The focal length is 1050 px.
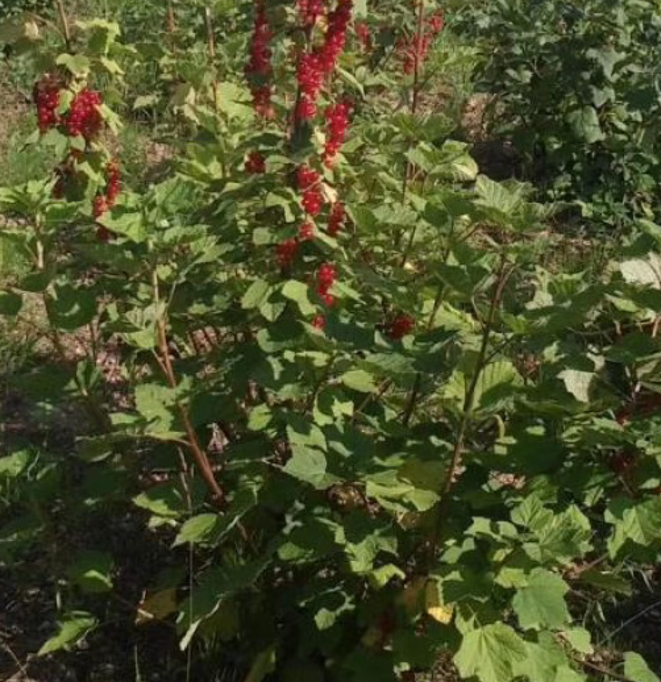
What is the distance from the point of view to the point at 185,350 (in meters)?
3.03

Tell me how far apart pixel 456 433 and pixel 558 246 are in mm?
3100

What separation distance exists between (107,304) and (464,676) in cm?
127

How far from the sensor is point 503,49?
5.94 m

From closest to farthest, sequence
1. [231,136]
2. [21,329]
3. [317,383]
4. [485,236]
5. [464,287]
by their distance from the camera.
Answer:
[464,287] < [317,383] < [231,136] < [21,329] < [485,236]

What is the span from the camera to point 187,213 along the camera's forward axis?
2.39 metres

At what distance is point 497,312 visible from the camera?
7.08ft

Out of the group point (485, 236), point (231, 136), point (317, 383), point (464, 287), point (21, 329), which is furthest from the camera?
point (485, 236)

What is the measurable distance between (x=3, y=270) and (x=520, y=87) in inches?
119

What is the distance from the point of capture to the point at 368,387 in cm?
238

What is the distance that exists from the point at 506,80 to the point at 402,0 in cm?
87

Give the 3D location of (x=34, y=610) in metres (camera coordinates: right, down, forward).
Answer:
(-0.85, 0.78, 3.00)

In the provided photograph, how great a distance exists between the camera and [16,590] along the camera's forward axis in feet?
10.00

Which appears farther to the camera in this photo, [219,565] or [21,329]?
[21,329]

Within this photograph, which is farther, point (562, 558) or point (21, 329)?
point (21, 329)

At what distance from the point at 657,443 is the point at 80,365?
134 cm

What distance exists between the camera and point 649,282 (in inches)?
89.8

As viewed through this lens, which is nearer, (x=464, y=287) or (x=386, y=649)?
(x=464, y=287)

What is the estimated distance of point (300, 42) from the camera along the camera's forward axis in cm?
244

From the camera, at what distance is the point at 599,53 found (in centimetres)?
532

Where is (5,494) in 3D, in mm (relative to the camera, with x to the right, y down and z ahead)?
(-914, 432, 2918)

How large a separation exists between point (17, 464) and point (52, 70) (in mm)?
1039

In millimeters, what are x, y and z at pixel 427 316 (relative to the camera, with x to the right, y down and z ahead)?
(220, -56, 2403)
